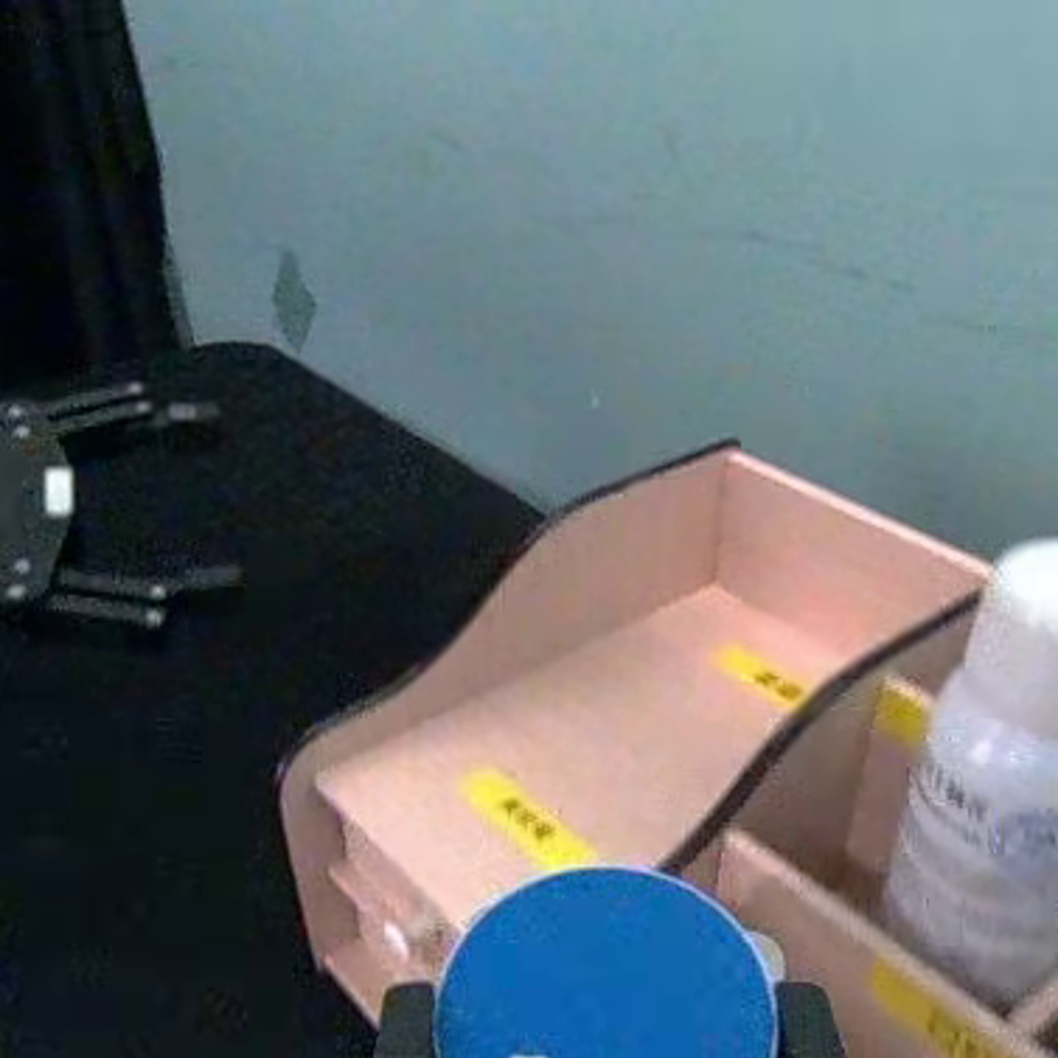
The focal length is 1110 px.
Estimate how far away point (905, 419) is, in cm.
42.5
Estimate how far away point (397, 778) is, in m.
0.327
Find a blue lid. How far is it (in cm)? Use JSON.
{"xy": [607, 1025], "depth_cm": 14.8}
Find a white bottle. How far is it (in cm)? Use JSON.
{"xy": [1031, 764], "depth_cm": 21.8}
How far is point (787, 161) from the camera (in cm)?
42.2
